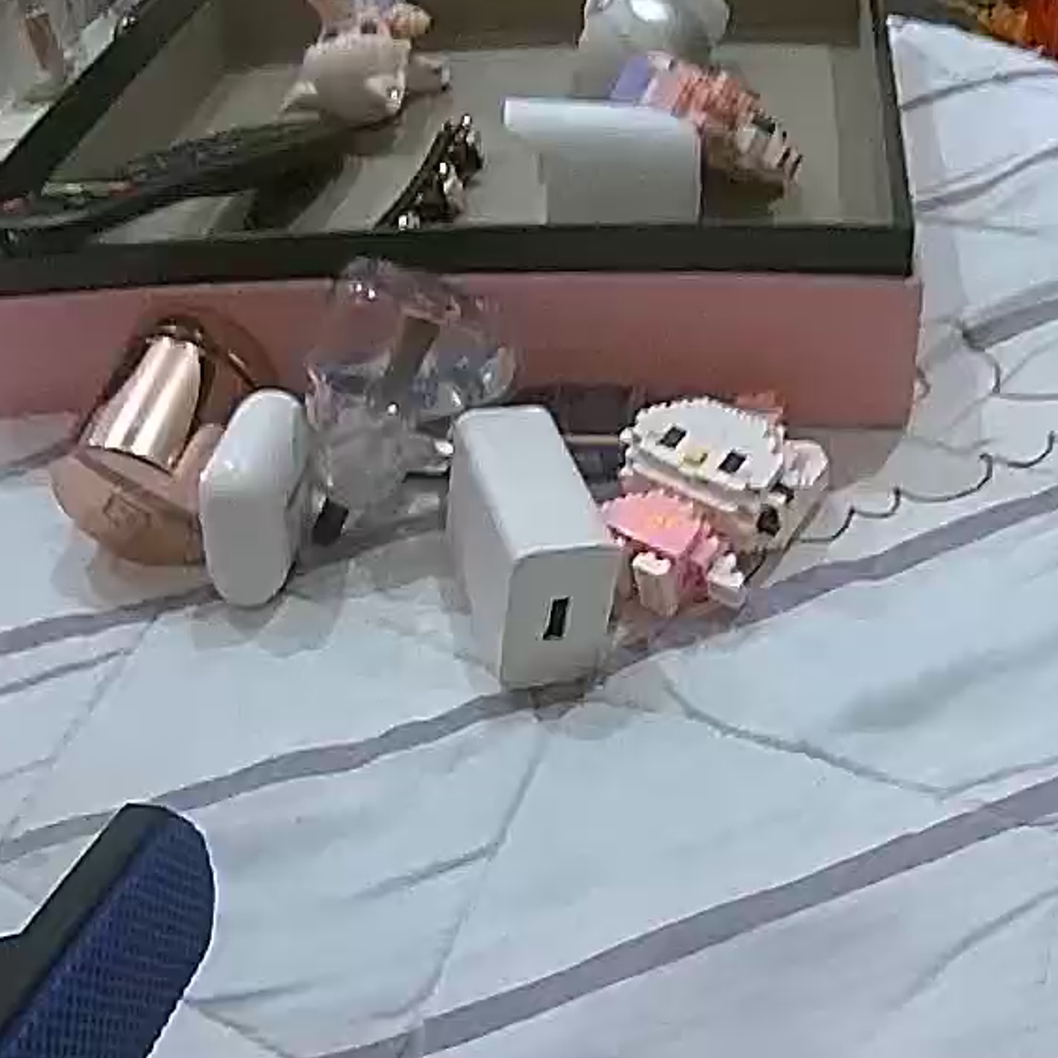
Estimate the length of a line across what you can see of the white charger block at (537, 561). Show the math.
Actual span: about 6.1 cm
Opposite edges: (505, 408), (562, 681)
Span in pixels = sqrt((562 - 505)^2 + (681 - 408)^2) = 279 px
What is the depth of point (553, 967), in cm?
19.9
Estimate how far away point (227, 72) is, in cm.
45.7
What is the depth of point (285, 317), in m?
0.283
